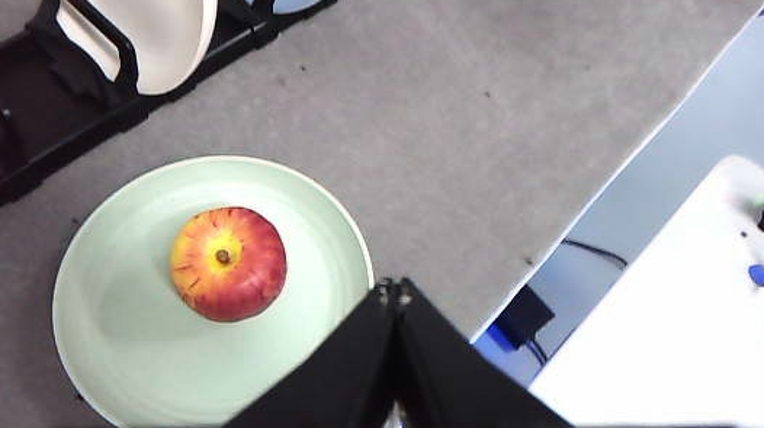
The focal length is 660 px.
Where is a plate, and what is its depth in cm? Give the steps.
Pixel: (124, 357)
Edge pixels: (73, 385), (321, 187)
Span in pixels = sqrt((321 - 73)**2 + (385 - 187)**2) = 317 px
Actual span ~ 19.7 cm
Depth = focal length * actual span / span in pixels = 660 * 19.7 / 317 = 41.0 cm
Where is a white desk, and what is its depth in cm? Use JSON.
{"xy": [690, 327], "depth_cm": 50.3}
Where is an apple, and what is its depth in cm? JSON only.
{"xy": [227, 263], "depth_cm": 39.7}
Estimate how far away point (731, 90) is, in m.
1.82
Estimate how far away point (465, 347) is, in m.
0.10
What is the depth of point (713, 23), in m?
0.69
